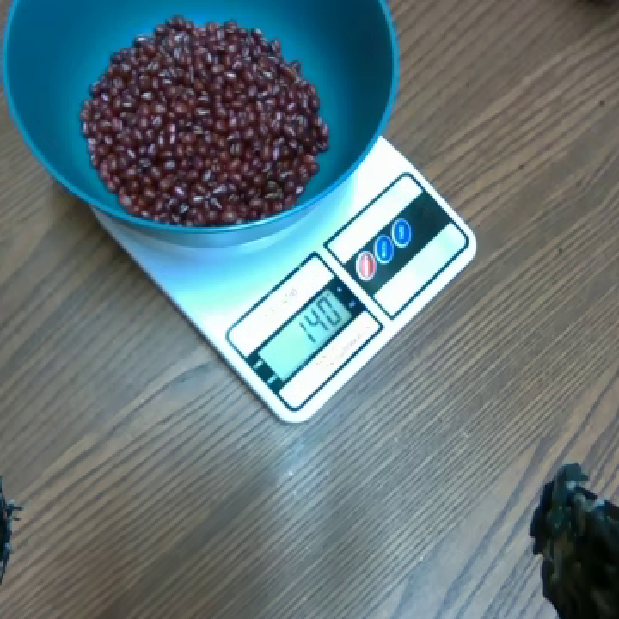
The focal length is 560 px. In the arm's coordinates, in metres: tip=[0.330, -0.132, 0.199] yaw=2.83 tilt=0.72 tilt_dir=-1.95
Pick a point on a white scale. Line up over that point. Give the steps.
White scale: pixel (300, 300)
Going straight down, the gripper lands at: (256, 478)
Error right in the image ≈ 0.021 m
Error up in the image ≈ 0.091 m
Image right, in the arm's axes = (cos(yaw), sin(yaw)) = (cos(2.83), sin(2.83)) = (-0.952, 0.307)
Image up, in the arm's axes = (-sin(yaw), cos(yaw)) = (-0.307, -0.952)
Move = error right × image right + error up × image up = 0.021 × (-0.952, 0.307) + 0.091 × (-0.307, -0.952) = (-0.048, -0.080) m
New position = tip + move = (0.330, -0.132) + (-0.048, -0.080) = (0.282, -0.212) m
Length of the move = √((-0.048)² + (-0.080)²) = 0.093 m
Already lined up (within 0.02 m)? 0.093 ≥ 0.02, so no
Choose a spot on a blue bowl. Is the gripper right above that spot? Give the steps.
Blue bowl: pixel (66, 33)
Going straight down, the gripper lands at: (256, 478)
Error right in the image ≈ -0.095 m
Error up in the image ≈ 0.205 m
Image right, in the arm's axes = (cos(yaw), sin(yaw)) = (cos(2.83), sin(2.83)) = (-0.952, 0.307)
Image up, in the arm's axes = (-sin(yaw), cos(yaw)) = (-0.307, -0.952)
Move = error right × image right + error up × image up = -0.095 × (-0.952, 0.307) + 0.205 × (-0.307, -0.952) = (0.028, -0.224) m
New position = tip + move = (0.330, -0.132) + (0.028, -0.224) = (0.358, -0.356) m
Length of the move = √(0.028² + (-0.224)²) = 0.226 m
Lined up (within 0.02 m)? 0.226 ≥ 0.02, so no
